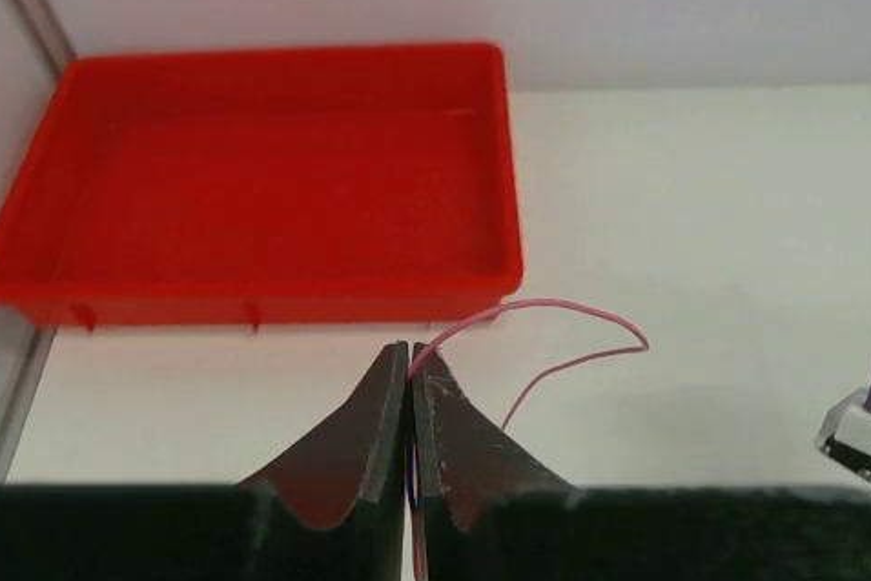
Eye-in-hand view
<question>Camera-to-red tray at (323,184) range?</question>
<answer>694 mm</answer>
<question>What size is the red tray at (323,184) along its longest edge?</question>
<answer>429 mm</answer>
